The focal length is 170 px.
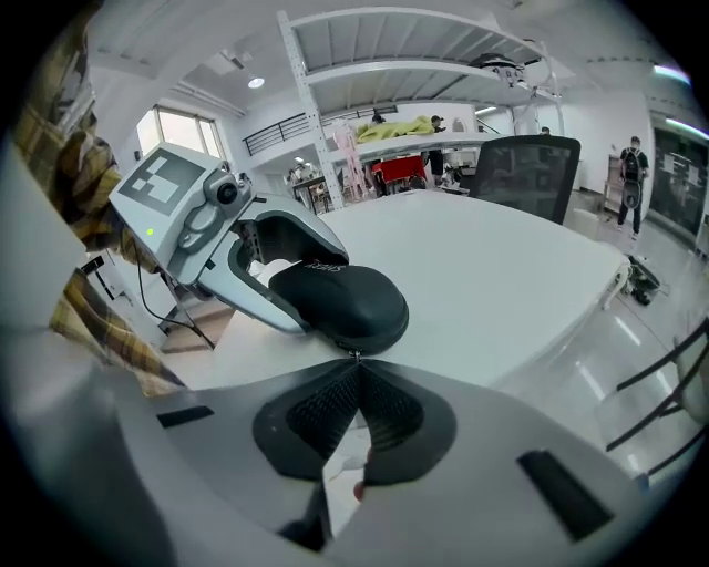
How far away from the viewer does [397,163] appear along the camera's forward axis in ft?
8.411

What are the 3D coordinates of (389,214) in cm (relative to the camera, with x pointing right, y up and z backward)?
(9.0, 19.2, -47.8)

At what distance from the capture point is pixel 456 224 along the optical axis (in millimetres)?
306

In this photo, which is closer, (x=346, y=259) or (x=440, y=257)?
(x=346, y=259)

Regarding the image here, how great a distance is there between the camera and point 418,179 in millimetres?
2689

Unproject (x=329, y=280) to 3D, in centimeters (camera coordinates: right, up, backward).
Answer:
(-2.3, -0.2, -13.0)

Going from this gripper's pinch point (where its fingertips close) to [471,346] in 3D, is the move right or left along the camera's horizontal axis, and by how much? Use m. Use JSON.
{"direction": "right", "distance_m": 0.097}

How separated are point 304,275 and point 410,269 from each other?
0.143m

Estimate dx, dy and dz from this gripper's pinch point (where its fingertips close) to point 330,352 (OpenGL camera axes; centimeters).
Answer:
(-1.8, -1.3, -3.2)

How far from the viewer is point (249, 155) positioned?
16.757 ft

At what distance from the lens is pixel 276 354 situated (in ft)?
0.488

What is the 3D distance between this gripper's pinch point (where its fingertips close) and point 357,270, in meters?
0.066

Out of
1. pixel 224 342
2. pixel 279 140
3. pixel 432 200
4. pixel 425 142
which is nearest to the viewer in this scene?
pixel 224 342

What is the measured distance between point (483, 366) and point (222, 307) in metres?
2.369

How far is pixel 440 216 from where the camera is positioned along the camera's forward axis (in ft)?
1.189

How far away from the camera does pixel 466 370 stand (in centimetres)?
10.1

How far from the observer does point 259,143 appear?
4898 millimetres

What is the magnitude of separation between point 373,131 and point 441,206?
80.8 cm

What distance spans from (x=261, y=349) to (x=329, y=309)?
109 millimetres

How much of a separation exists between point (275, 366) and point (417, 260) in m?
0.221

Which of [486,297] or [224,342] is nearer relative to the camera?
[486,297]

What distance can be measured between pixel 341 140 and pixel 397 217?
0.617 meters

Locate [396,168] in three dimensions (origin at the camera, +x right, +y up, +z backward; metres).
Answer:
(0.653, 1.942, -2.618)

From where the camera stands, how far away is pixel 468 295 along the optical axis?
158 millimetres

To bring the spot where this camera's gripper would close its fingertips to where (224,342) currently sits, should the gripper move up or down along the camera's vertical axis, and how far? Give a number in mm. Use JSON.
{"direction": "down", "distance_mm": 34}

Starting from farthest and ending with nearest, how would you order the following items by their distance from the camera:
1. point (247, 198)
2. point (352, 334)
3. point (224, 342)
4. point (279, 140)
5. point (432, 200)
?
point (279, 140) > point (432, 200) > point (224, 342) > point (247, 198) > point (352, 334)
